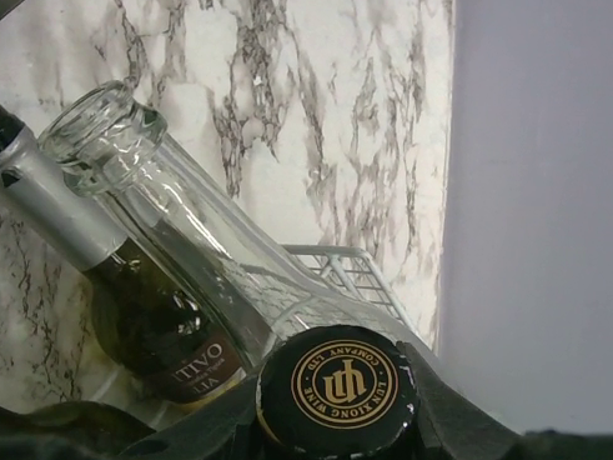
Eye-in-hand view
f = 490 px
Query: Dragging both straight at the camera, does the gold emblem @ (345, 379) reach it before the wine bottle @ (98, 426)?
Result: Yes.
Query: Wedging a spacer between the gold emblem @ (345, 379) and the wine bottle @ (98, 426), should it be placed just left or right of the gold emblem @ (345, 379) in the image?
Result: Left.
Query: If a cord tied at the lens exactly reached the gold emblem @ (345, 379), would it be too short for the wine bottle @ (98, 426)?
Result: Yes.
